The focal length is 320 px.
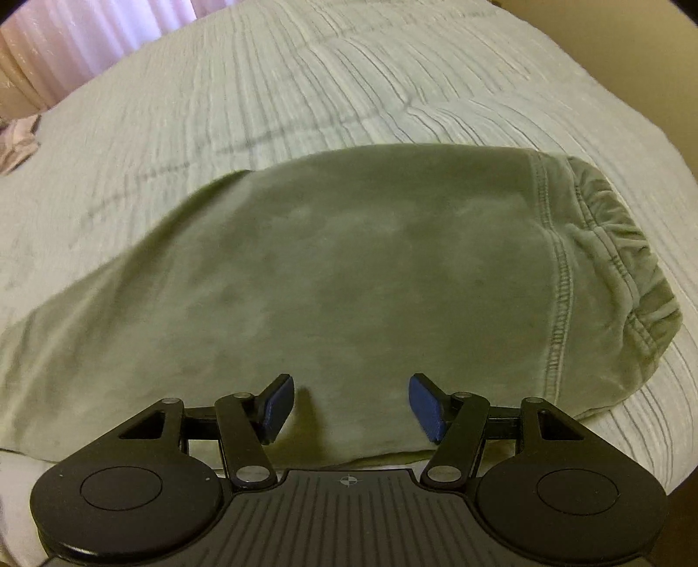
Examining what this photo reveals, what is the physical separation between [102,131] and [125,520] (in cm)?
73.6

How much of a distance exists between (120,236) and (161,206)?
0.205 ft

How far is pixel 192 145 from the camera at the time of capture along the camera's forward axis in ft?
1.197

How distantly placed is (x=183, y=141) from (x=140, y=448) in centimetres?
44.3

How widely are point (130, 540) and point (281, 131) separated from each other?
40.0 centimetres

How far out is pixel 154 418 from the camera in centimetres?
8.1

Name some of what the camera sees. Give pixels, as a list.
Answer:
- trousers (349, 271)

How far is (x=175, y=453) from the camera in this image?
63mm

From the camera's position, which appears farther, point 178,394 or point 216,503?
point 178,394

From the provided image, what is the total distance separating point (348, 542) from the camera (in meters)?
0.043

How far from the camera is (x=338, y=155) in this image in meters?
0.212

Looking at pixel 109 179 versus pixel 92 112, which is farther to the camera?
pixel 92 112

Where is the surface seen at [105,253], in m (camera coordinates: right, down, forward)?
(-0.275, -0.064, 0.309)

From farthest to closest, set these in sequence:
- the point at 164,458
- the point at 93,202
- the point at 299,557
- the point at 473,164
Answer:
1. the point at 93,202
2. the point at 473,164
3. the point at 164,458
4. the point at 299,557

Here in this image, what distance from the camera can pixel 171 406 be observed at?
0.283 ft

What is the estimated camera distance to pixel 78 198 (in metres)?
0.372

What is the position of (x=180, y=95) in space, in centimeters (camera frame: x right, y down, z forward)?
(-29.2, -38.6, 45.2)

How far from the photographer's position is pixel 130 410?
0.210 meters
